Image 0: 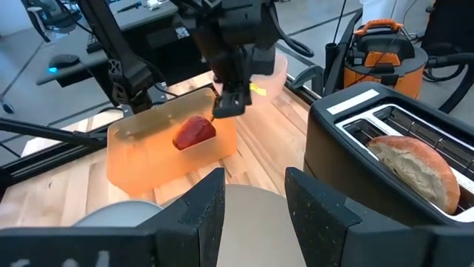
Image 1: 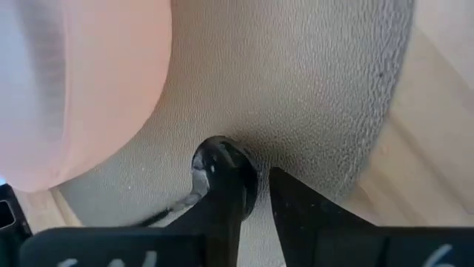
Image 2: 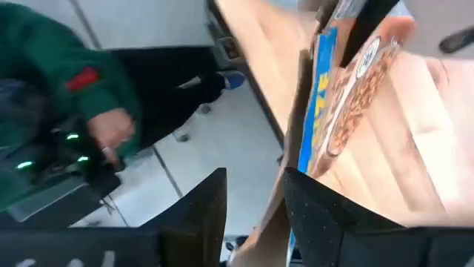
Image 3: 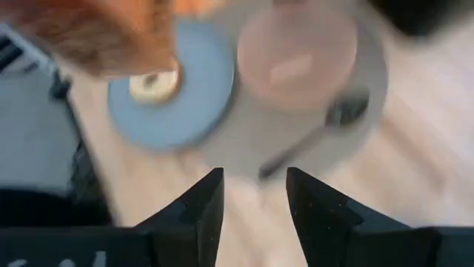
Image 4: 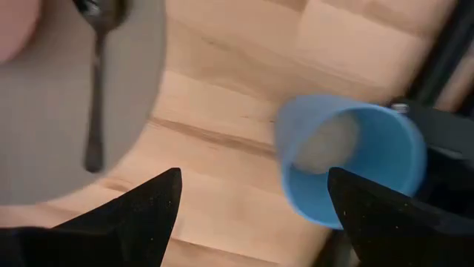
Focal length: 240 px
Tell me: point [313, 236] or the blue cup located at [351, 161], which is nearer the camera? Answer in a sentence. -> Point [313, 236] and the blue cup located at [351, 161] differ in depth, and the closer of them is the blue cup located at [351, 161].
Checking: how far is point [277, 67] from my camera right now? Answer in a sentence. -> The distance between the lens and point [277, 67] is 8.4 in.
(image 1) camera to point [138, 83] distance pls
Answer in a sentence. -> Along the camera's viewing axis, point [138, 83] is 6.2 in out.
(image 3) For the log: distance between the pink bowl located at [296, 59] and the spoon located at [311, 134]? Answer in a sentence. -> Measured point to point, the pink bowl located at [296, 59] and the spoon located at [311, 134] are 4.7 in apart.
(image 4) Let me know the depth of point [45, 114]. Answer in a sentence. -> The distance from the camera to point [45, 114] is 8.9 in.
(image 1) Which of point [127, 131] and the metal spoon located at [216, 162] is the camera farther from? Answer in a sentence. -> Of point [127, 131] and the metal spoon located at [216, 162], the one with the larger depth is point [127, 131].
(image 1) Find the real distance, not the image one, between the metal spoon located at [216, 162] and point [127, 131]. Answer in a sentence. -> In the real scene, the metal spoon located at [216, 162] and point [127, 131] are separated by 3.9 in, point to point.
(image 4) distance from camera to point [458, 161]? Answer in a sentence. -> Point [458, 161] sits 6.7 in from the camera.
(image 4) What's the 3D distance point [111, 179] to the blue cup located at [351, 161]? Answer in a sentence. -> The straight-line distance between point [111, 179] and the blue cup located at [351, 161] is 9.6 in.
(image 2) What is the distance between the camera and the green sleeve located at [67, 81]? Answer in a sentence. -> The camera depth at the green sleeve located at [67, 81] is 19.0 in.
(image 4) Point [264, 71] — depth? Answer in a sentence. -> From the lens, point [264, 71] is about 8.5 in away.
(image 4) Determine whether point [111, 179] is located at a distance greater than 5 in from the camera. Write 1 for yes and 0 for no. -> 1
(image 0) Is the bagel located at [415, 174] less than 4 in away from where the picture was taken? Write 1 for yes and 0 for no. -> 0
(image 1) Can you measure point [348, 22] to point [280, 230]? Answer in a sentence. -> As the crow flies, point [348, 22] to point [280, 230] is 3.2 in.
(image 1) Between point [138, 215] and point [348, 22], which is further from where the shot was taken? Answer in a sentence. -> Between point [348, 22] and point [138, 215], the object deeper in the scene is point [138, 215].
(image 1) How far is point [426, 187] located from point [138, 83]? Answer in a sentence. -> The distance of point [426, 187] from point [138, 83] is about 6.2 in.
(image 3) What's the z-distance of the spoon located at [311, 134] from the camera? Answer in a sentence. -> By my estimate, the spoon located at [311, 134] is 15.0 in from the camera.
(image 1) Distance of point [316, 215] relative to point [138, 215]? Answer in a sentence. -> The 3D distance between point [138, 215] and point [316, 215] comes to 6.5 in.
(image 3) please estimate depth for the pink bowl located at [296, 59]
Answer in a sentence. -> The pink bowl located at [296, 59] sits 15.0 in from the camera.
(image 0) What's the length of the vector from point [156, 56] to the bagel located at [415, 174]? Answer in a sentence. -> The vector from point [156, 56] to the bagel located at [415, 174] has a length of 40.4 in.
